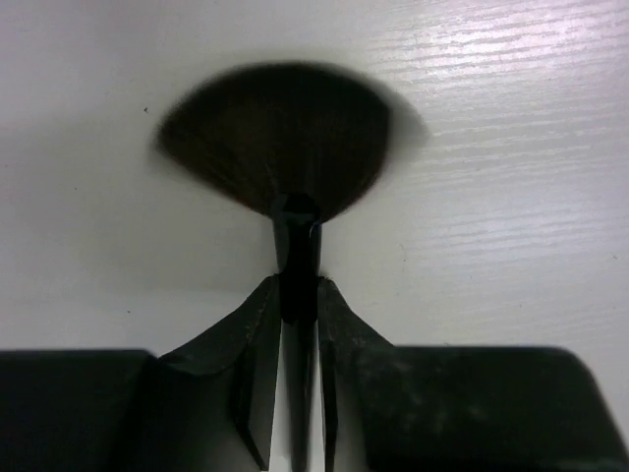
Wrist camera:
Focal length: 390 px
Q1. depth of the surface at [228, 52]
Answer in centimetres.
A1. About 11.2 cm from the camera.

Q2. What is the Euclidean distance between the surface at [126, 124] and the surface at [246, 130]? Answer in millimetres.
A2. ~38 mm

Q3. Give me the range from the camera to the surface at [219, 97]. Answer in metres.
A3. Roughly 0.118 m from the viewpoint.

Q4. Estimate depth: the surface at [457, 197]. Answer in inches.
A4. The depth is 5.2 in.

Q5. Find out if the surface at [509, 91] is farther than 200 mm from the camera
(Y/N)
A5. N.

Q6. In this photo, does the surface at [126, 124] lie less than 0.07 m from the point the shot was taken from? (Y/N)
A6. N.

